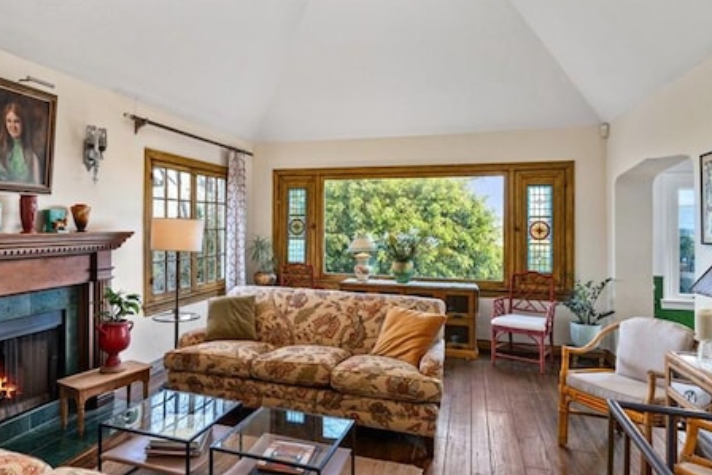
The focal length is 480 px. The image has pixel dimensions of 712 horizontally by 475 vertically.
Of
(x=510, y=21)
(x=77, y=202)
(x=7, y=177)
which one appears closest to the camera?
(x=7, y=177)

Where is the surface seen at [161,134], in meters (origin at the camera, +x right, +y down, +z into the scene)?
(-1.92, -1.02, 4.49)

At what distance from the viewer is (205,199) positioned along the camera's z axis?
541 centimetres

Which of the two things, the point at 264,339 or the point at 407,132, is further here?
the point at 407,132

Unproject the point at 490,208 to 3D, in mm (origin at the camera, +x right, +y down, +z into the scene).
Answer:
(1618, -363, 6042)

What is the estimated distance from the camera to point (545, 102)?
5.34m

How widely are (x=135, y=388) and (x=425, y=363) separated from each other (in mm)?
2524

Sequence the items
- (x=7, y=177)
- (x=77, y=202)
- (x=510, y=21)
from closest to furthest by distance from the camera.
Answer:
(x=7, y=177)
(x=77, y=202)
(x=510, y=21)

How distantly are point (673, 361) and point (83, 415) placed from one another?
141 inches

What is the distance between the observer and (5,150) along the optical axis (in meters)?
2.88

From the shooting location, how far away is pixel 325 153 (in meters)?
6.27

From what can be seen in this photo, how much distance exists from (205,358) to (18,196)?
173 centimetres

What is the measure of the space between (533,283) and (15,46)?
537 centimetres

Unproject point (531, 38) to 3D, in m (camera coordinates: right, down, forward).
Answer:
(1.65, -1.91, 4.67)

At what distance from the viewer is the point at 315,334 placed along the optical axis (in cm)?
399

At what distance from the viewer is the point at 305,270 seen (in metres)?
6.28

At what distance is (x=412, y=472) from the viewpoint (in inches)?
112

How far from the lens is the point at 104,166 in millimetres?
3764

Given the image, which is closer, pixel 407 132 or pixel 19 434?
pixel 19 434

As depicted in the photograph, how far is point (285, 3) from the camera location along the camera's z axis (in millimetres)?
4061

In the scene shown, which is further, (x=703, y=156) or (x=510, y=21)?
(x=510, y=21)

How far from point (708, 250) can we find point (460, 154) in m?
2.99

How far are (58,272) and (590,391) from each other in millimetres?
3634
